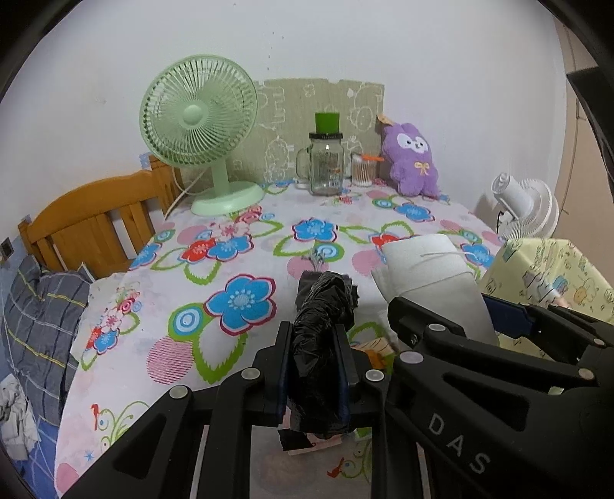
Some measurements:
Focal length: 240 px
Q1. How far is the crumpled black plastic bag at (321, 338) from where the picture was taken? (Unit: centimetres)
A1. 10.0 cm.

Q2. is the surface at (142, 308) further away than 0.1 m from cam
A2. Yep.

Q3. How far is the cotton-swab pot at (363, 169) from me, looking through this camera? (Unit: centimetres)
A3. 53.8 cm.

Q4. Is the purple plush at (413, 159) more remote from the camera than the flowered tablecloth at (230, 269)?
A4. Yep.

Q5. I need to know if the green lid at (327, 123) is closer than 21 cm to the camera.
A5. Nope.

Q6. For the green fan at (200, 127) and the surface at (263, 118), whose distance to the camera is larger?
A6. The surface at (263, 118).

